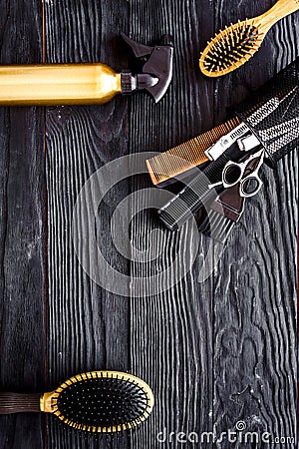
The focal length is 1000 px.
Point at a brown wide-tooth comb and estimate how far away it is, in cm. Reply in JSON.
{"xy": [185, 155], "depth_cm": 106.8}
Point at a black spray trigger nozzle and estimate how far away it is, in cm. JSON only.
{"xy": [150, 68], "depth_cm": 106.5}
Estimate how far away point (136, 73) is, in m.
1.070
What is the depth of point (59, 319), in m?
1.101
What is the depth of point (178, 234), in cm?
109.1
